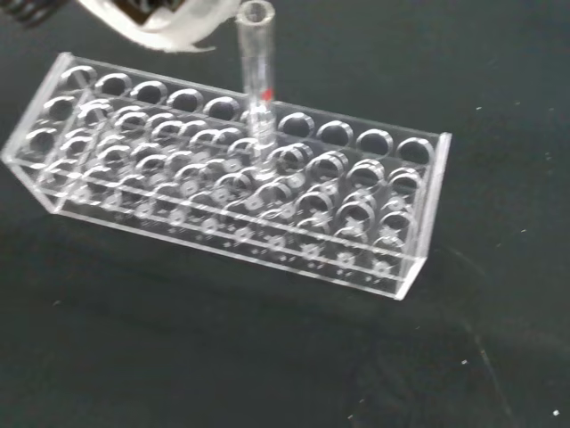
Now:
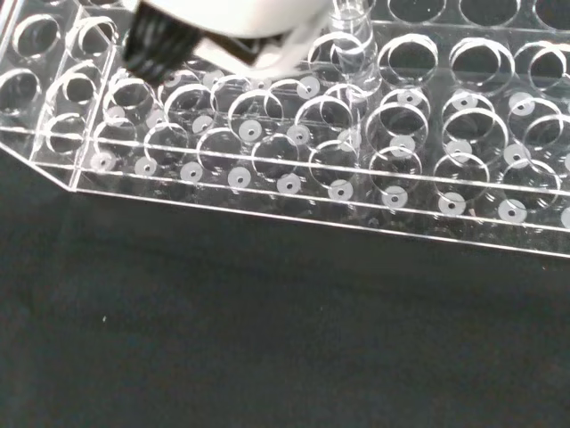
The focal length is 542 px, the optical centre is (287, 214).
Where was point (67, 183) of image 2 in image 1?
[53, 207]
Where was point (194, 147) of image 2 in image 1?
[149, 193]
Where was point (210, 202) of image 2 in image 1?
[154, 231]
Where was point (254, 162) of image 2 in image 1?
[188, 208]
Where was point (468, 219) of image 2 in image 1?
[319, 261]
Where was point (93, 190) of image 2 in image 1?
[70, 214]
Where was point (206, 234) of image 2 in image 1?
[147, 252]
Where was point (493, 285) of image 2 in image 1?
[329, 304]
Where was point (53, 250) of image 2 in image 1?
[36, 251]
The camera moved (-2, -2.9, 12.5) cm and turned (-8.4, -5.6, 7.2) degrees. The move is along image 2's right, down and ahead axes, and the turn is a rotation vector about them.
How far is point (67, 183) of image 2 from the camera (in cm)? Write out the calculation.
Same point in image 1: (53, 207)
Lens distortion: small
Corrected for the turn = (53, 207) rotated by (8.4, 5.6, -7.2) degrees = (108, 154)
Disparity in x = 108 − 67 = 41 px
Pixels from centre = 108 − 287 = -179 px
Depth = (focal length × move right − pixels from centre × move ahead) / disparity = (542 × (-2) − (-179) × 12.5) / 41 = (-1084 − (-2237.5)) / 41 = 1153.5 / 41 = 28.1 cm
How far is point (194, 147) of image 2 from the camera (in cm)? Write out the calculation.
Same point in image 1: (149, 193)
Lens distortion: small
Corrected for the turn = (149, 193) rotated by (8.4, 5.6, -7.2) degrees = (196, 128)
Disparity in y = 128 − 147 = -19 px
Pixels from centre = 128 − 214 = -86 px
Depth = (focal length × move down − pixels from centre × move ahead) / disparity = (542 × (-2.9) − (-86) × 12.5) / (-19) = (-1571.8 − (-1075)) / (-19) = -496.8 / (-19) = 26.1 cm
